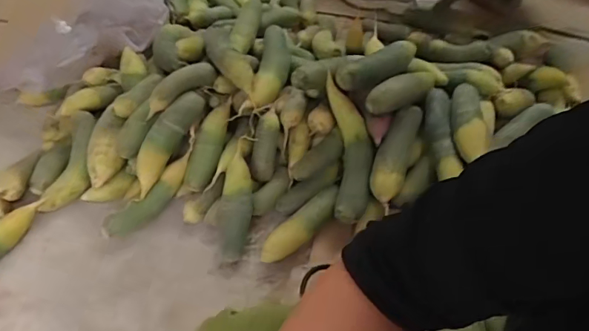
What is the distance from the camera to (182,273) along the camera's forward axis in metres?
0.95

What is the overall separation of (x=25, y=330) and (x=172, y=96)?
51.8 centimetres

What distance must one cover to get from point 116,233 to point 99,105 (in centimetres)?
34.2

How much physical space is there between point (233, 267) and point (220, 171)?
0.636 ft

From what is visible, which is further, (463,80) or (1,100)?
(1,100)

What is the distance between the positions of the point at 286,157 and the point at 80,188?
0.46 m

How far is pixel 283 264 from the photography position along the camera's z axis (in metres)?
0.94

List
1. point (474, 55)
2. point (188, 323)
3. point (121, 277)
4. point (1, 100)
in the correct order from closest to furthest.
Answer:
point (188, 323) < point (121, 277) < point (474, 55) < point (1, 100)

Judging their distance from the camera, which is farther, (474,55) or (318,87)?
(474,55)

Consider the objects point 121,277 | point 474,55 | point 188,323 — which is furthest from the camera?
point 474,55

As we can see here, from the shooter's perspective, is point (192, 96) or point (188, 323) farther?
point (192, 96)

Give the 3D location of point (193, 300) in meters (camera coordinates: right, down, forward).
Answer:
(-0.188, 0.250, 0.894)

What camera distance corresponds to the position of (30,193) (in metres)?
1.06

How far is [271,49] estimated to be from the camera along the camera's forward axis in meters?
1.18

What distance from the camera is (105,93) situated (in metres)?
1.14

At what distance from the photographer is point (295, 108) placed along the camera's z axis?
3.316 ft

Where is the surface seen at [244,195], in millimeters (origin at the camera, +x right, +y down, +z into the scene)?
(-100, 60, 964)

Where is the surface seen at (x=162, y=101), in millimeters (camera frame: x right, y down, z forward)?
(-273, -132, 993)

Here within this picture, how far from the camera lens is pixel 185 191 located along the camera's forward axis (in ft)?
3.38

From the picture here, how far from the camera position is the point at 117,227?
97.1cm

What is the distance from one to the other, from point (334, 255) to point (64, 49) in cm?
89.7

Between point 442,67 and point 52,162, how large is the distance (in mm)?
956

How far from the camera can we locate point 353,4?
1.49 metres
